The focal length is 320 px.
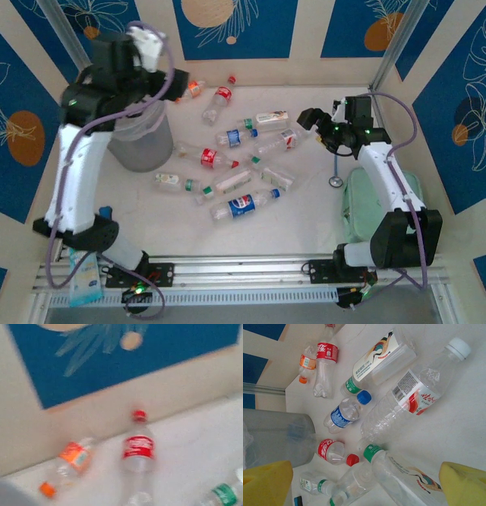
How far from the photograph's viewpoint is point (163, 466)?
643 mm

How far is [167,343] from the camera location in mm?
603

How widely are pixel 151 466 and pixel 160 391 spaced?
0.557ft

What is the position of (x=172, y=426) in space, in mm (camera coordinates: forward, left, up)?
(710, -111, -26)

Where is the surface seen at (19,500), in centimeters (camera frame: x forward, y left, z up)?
(34.6, 11.5, -9.6)

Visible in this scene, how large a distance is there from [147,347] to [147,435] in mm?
171

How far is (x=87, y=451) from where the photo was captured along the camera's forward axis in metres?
0.630

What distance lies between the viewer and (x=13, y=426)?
1.981 feet

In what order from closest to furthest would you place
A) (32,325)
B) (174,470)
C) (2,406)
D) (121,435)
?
(32,325) → (2,406) → (174,470) → (121,435)

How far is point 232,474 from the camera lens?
562mm

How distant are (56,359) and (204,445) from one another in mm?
348

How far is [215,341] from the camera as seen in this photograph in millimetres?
643

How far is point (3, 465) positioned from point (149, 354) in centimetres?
38.1

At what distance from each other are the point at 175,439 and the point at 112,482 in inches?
6.54

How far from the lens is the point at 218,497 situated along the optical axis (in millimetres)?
537

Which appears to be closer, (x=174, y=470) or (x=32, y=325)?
(x=32, y=325)

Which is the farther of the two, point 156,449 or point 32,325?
point 156,449

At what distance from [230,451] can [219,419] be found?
86 millimetres

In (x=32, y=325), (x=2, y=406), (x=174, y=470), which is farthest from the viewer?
(x=174, y=470)

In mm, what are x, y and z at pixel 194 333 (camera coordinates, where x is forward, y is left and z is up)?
(611, -136, 151)

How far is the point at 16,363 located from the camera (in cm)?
51.5

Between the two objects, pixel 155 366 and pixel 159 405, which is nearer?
pixel 155 366

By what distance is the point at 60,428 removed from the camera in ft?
2.143
